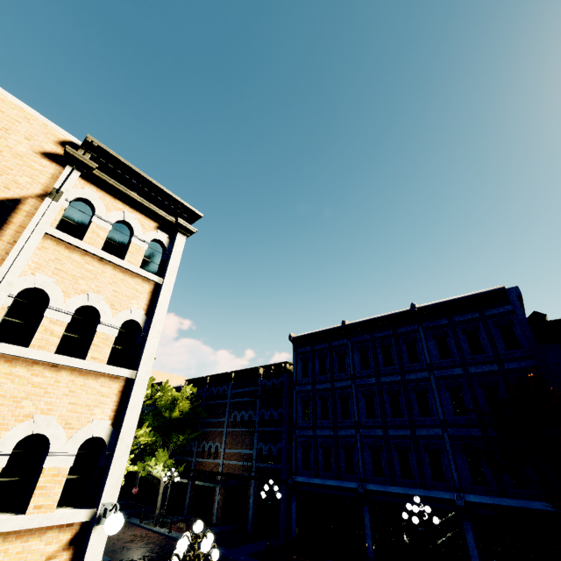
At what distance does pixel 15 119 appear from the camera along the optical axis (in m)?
6.13

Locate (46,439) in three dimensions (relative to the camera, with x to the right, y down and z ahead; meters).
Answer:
(-4.30, 2.92, 5.15)

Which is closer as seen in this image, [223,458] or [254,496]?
[254,496]

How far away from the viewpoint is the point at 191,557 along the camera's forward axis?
6.60m

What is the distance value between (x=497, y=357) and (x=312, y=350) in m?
11.8

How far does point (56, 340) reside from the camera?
5.59 m

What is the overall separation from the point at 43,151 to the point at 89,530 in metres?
7.83

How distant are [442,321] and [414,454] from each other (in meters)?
7.76

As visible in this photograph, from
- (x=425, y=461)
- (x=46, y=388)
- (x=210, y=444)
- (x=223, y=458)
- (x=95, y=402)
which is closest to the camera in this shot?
(x=46, y=388)

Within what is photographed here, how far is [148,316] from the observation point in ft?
23.7

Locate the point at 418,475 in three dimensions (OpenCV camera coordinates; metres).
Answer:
(7.31, 10.33, 14.85)

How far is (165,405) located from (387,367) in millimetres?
18798

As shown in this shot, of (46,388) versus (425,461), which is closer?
(46,388)

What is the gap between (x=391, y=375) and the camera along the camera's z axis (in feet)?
58.6

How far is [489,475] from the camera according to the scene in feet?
43.7

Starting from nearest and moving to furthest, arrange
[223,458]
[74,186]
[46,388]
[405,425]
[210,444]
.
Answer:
[46,388], [74,186], [405,425], [223,458], [210,444]

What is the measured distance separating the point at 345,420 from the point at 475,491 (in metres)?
7.24

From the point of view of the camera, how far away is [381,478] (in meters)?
16.0

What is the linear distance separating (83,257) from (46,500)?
463 cm

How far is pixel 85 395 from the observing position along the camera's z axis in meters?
5.68

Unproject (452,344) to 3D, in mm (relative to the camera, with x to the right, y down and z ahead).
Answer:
(10161, 3801, 16547)

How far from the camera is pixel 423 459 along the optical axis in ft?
49.7

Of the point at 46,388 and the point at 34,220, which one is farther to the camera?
the point at 34,220
